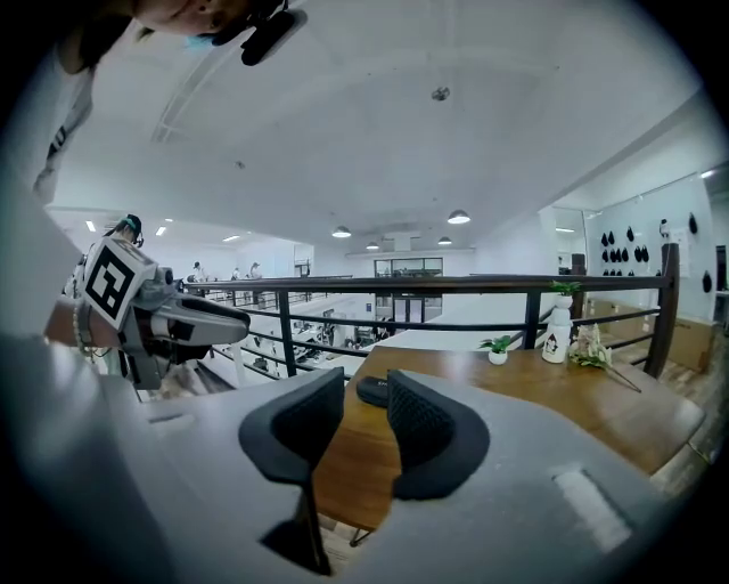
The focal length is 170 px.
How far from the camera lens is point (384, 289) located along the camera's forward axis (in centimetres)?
81.1

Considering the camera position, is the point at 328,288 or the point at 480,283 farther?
the point at 328,288

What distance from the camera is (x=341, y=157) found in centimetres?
275.2

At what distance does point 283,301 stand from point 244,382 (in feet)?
2.535

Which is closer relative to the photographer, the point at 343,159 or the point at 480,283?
the point at 480,283

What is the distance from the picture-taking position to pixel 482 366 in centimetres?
46.6

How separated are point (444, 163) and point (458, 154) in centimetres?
34.0

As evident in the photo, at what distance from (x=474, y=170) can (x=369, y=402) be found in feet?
14.004

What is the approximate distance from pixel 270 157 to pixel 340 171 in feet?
4.495

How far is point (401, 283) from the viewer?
776 mm

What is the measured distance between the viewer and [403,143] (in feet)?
8.104

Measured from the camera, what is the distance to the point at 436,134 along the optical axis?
2196mm

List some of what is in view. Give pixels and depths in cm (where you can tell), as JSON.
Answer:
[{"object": "white bottle", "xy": [557, 332]}, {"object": "case", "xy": [373, 392], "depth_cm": 34.8}, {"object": "small potted plant", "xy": [497, 349], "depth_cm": 45.6}]

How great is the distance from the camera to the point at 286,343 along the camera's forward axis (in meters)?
1.076

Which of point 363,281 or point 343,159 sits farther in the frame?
point 343,159

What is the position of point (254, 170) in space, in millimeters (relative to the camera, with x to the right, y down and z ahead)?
(-1933, -2037, 2343)

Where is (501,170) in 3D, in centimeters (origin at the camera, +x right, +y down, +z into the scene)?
(261.6, -224.7, 239.7)

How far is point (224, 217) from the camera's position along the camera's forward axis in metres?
2.887
